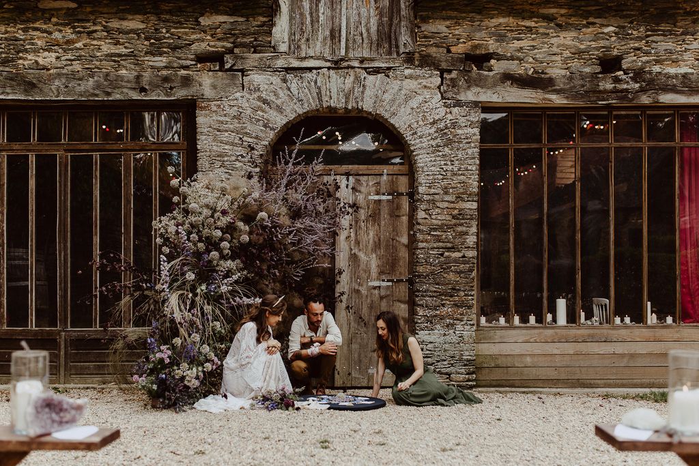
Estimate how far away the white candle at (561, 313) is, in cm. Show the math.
Edges: (561, 298), (561, 325)
Actual span: about 30.9 cm
Span in pixels = 325 - 298 = 27 px
Focal length: about 650 px
Depth = focal length * actual span / span in pixels = 650 * 30.9 / 27 = 743.9 cm
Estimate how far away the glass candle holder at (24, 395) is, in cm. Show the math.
Edges: (28, 347), (26, 435)
Actual span: about 39.5 cm
Span in pixels = sqrt((28 - 26)^2 + (435 - 347)^2) = 88 px
Depth = focal length * actual span / span in pixels = 650 * 39.5 / 88 = 291.8 cm
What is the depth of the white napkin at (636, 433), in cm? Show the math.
Edges: (613, 430), (649, 438)
Actual span: about 16.7 cm
Span in pixels = sqrt((649 - 613)^2 + (438 - 430)^2) = 37 px
Depth = focal length * actual span / span in pixels = 650 * 16.7 / 37 = 293.4 cm
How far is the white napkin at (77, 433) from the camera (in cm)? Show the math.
Edges: (51, 435), (98, 431)
Actual span: about 21.2 cm
Span in pixels = sqrt((98 - 51)^2 + (435 - 431)^2) = 47 px
Depth = focal length * actual span / span in pixels = 650 * 21.2 / 47 = 293.2 cm
